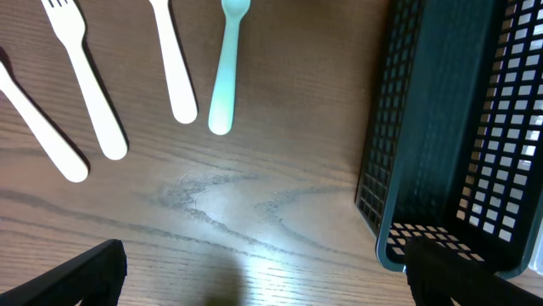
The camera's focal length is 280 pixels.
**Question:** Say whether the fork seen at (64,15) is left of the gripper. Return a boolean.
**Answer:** True

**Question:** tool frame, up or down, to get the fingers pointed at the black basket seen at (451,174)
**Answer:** Down

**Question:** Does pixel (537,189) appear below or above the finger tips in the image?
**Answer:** Above

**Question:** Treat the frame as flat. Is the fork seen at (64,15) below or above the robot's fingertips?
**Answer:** Above

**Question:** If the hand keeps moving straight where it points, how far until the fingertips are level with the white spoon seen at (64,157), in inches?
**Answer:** 6.1 inches

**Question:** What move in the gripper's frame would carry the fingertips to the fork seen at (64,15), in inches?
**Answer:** Left 7.1 inches, up 3.0 inches and forward 7.6 inches

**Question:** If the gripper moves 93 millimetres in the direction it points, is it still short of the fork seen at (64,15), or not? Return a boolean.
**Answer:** True

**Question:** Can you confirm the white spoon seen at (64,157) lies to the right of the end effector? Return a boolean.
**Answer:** False

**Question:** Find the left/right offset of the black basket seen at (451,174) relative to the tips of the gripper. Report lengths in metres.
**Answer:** Right 0.189 metres

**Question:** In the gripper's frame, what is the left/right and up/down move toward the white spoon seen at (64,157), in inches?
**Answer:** Left 7.7 inches and down 1.7 inches

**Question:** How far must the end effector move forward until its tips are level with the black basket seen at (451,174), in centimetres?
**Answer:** 18.1 centimetres

